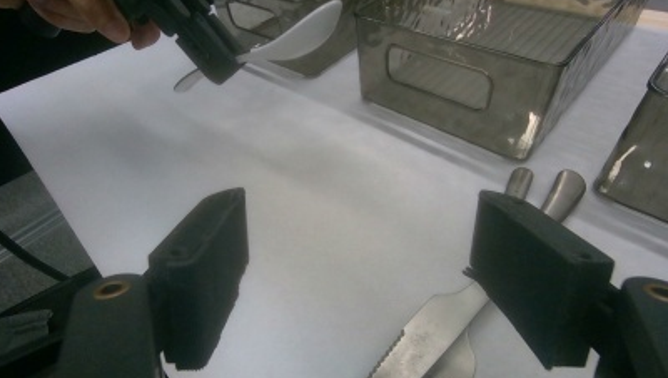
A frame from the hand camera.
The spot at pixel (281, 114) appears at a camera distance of 329 mm.
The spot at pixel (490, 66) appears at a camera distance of 225 mm.
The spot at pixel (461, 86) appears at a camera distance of 249 mm.
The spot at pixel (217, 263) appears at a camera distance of 76 mm.
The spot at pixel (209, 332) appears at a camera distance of 72 mm.
